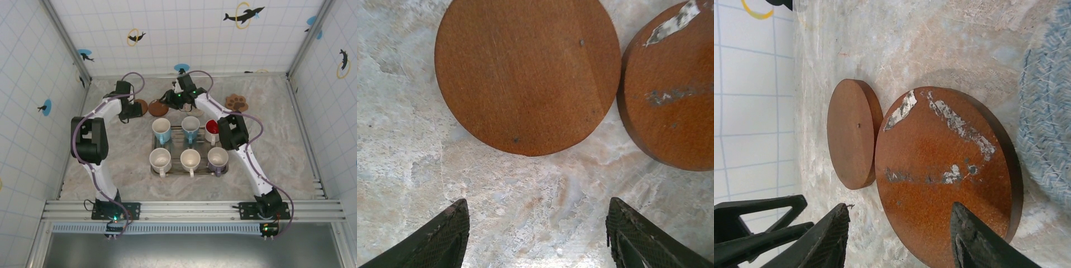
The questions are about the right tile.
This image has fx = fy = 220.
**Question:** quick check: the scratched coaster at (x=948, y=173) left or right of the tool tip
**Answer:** right

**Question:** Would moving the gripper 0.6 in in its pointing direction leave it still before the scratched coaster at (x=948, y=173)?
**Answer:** yes

